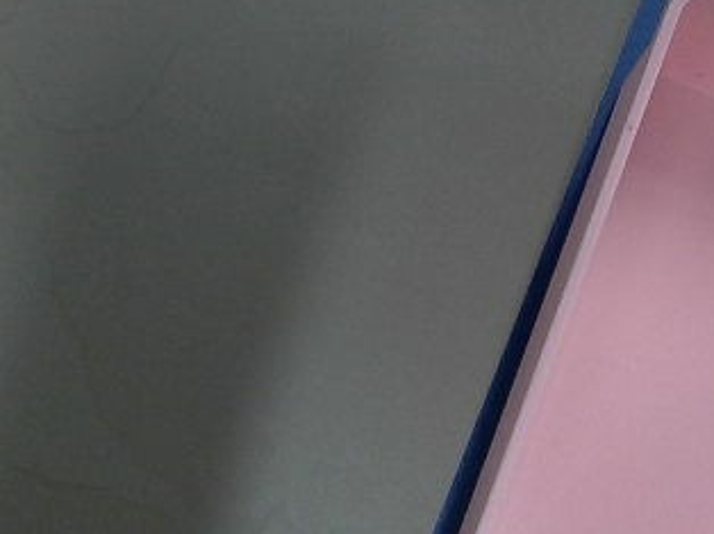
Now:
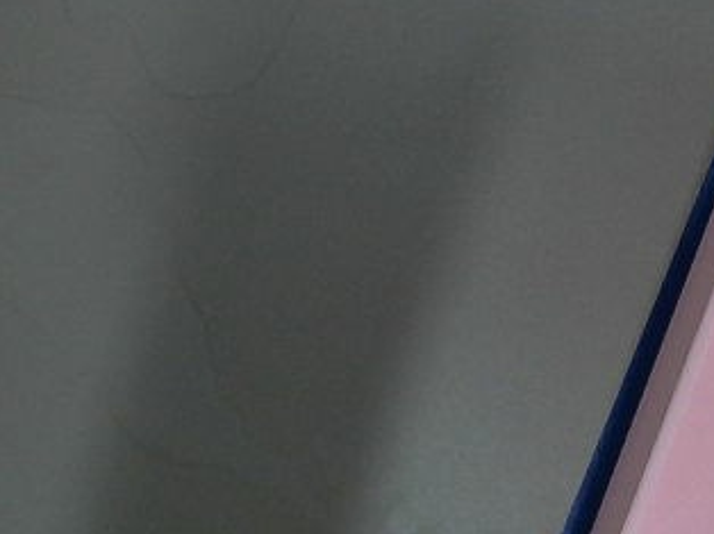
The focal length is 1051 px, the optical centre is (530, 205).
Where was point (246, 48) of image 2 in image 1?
[125, 84]
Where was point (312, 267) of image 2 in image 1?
[190, 292]
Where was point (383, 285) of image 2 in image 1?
[258, 308]
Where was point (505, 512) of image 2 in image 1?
[377, 521]
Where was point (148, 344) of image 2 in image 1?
[26, 369]
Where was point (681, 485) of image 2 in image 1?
[540, 489]
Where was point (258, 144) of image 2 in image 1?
[136, 175]
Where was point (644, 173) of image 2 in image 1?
[505, 201]
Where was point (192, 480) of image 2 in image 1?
[70, 501]
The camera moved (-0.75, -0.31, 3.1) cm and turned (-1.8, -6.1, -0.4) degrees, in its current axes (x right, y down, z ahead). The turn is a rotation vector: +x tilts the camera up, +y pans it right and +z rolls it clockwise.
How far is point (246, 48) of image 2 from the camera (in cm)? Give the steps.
In image 1: (125, 84)
Lens distortion: small
Corrected for the turn = (125, 84) rotated by (1.8, 6.1, 0.4) degrees = (248, 53)
Shift in y = 53 - 48 = 5 px, too small to triangulate
Depth ~ 38.4 cm
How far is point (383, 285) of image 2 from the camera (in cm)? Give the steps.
In image 1: (258, 308)
Lens distortion: small
Corrected for the turn = (258, 308) rotated by (1.8, 6.1, 0.4) degrees = (375, 271)
Shift in y = 271 - 285 = -14 px
Pixels from centre = 271 - 205 = 66 px
Depth = (focal length * move down - pixels from centre * move ahead) / shift = (1051 * (-0.31) - 66 * 3.1) / (-14) = (-325.81 - 204.6) / (-14) = -530.41 / (-14) = 37.9 cm
